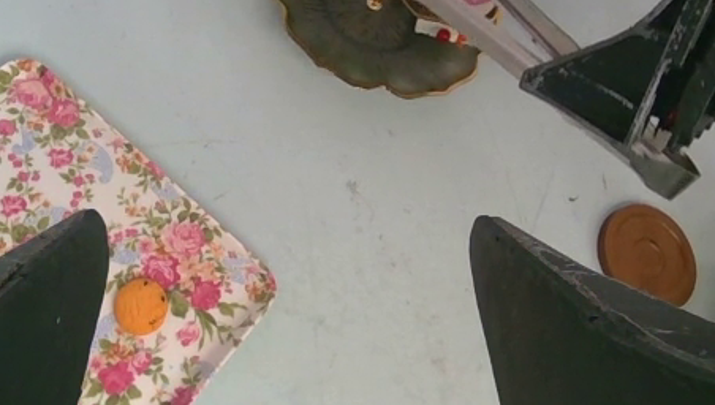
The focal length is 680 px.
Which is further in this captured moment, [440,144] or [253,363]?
[440,144]

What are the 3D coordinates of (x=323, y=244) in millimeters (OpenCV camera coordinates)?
(-32, 36, 602)

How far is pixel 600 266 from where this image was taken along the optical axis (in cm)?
70.1

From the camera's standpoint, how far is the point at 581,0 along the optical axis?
79.9 cm

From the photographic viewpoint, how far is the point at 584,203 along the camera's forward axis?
717mm

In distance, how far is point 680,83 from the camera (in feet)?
1.201

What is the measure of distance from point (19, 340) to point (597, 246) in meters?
0.671

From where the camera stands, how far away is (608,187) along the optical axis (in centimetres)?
73.4

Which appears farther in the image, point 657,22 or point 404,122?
point 404,122

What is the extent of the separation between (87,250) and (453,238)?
21.14 inches

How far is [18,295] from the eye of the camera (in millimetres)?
100

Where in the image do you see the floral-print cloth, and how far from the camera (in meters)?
[13,149], 0.523 meters

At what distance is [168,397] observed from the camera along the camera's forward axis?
51.8cm

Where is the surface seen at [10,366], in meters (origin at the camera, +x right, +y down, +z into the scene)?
(-0.052, 0.024, 0.098)

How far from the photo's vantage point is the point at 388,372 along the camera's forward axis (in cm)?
59.2

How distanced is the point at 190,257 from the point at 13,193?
14.9 cm

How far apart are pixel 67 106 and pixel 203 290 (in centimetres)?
19.2

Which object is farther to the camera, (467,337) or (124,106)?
(467,337)
